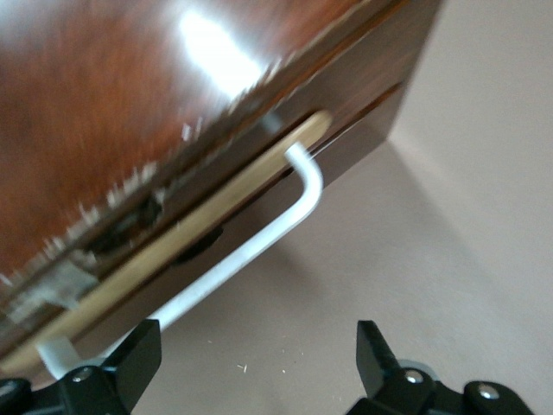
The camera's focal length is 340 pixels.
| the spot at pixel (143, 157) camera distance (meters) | 0.11 |
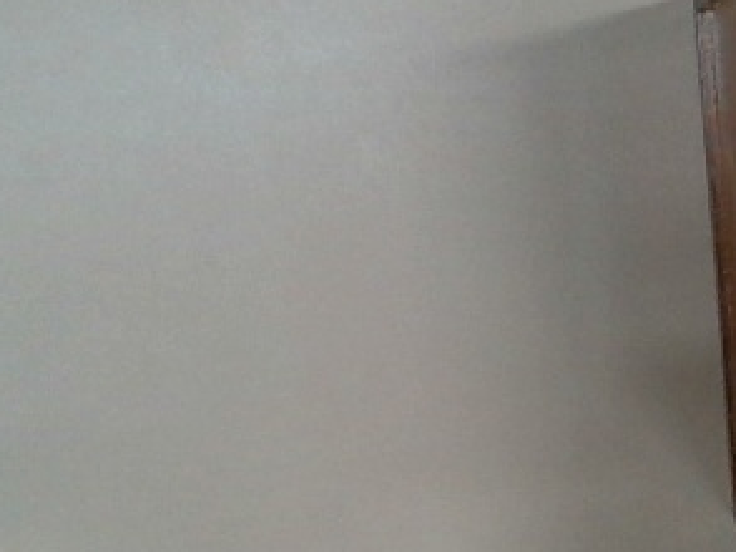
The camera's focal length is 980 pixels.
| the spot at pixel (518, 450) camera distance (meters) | 0.64 |
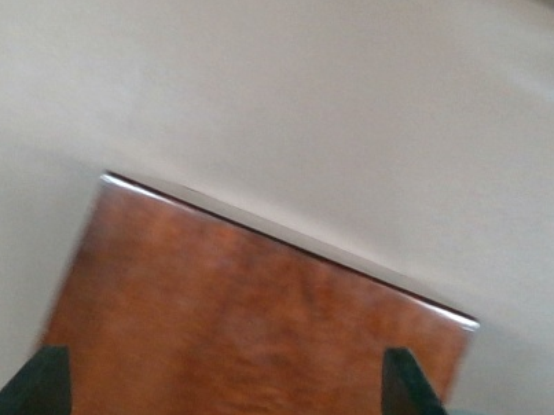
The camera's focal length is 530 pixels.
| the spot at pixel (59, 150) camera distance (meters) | 0.57 |
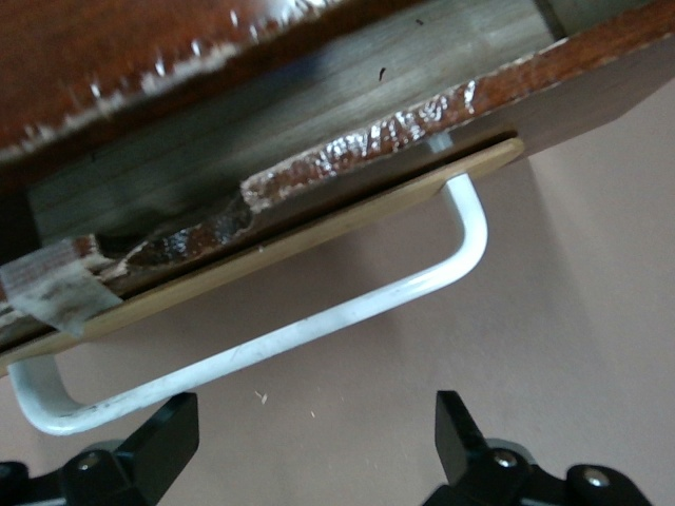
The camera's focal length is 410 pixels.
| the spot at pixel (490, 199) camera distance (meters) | 0.28 |
